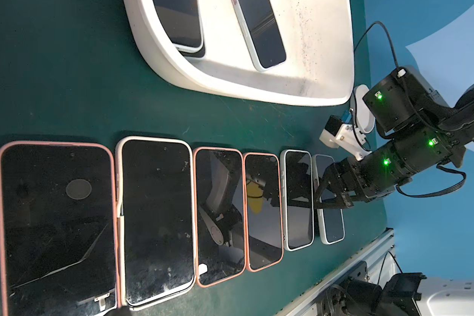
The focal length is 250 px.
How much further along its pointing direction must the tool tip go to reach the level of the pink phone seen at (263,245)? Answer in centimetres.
20.5 cm
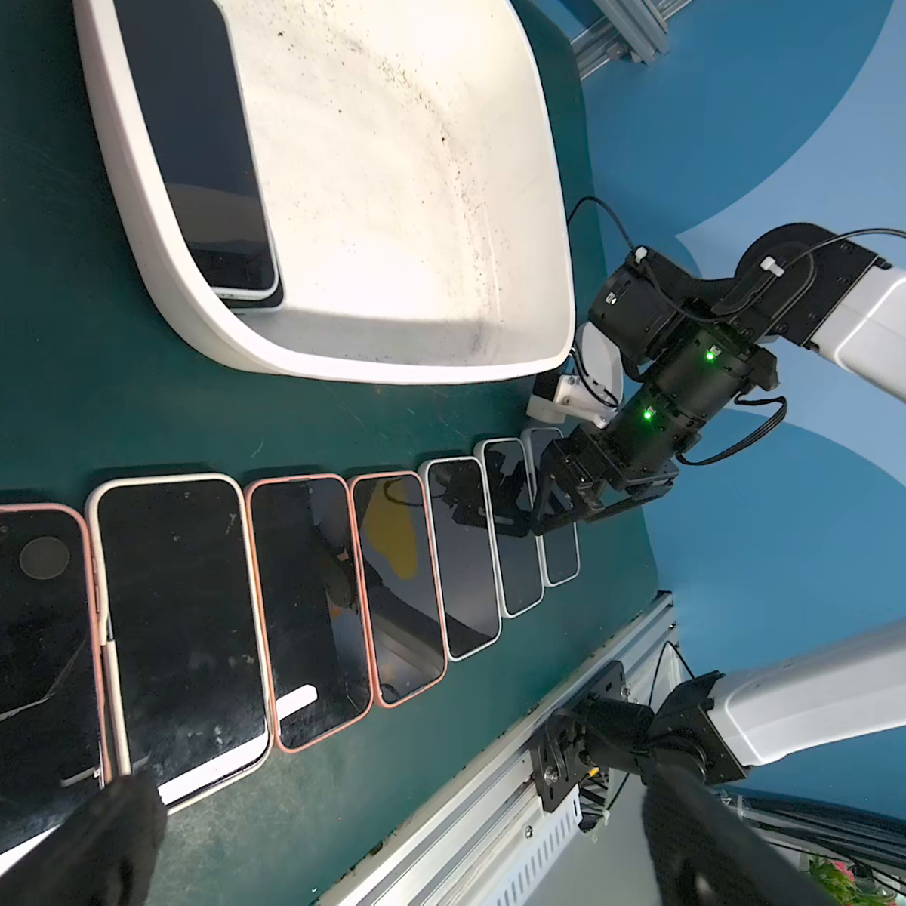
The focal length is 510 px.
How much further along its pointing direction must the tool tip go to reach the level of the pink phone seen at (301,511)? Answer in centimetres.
20.5 cm
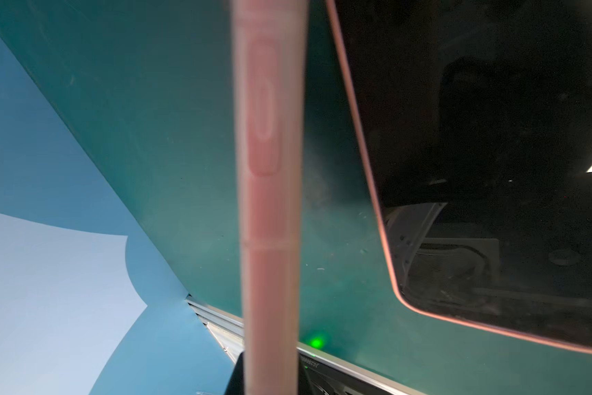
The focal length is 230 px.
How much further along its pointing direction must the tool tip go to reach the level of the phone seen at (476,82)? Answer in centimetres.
1.1 cm
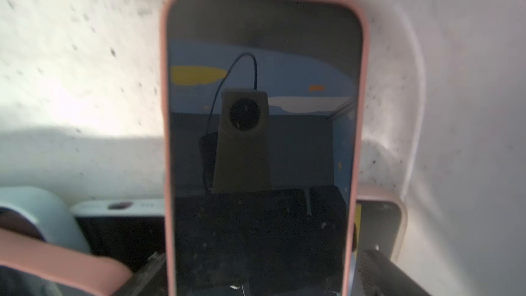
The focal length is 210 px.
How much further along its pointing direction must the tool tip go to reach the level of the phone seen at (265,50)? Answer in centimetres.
1.3 cm
